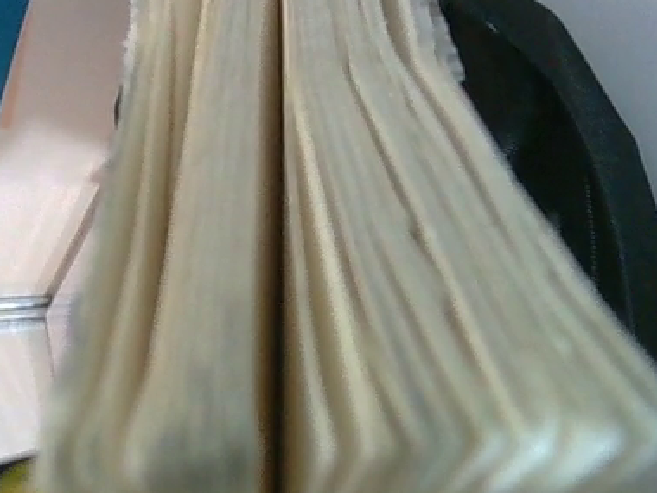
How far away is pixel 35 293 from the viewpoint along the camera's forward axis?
95.2 cm

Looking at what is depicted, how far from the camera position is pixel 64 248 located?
0.870m

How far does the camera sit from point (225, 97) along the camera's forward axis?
2.67 inches

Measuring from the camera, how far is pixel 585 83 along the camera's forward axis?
0.873 feet

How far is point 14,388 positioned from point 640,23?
91.1cm

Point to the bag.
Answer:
[583,177]

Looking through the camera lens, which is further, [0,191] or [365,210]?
[0,191]

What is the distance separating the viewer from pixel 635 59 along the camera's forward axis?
0.273m

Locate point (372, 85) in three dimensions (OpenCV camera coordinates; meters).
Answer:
(0.004, -0.016, 0.069)

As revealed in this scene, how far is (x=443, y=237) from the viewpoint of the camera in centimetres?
6.2

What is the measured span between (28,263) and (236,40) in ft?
2.948

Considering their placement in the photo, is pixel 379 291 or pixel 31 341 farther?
pixel 31 341

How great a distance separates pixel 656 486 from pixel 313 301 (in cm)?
26.1

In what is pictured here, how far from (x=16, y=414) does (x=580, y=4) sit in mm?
885

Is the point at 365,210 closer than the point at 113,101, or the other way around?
the point at 365,210

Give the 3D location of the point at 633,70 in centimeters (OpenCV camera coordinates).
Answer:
(11.9, -6.9, 27.3)

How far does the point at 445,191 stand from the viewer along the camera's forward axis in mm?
65

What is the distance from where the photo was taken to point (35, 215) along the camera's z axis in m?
0.785
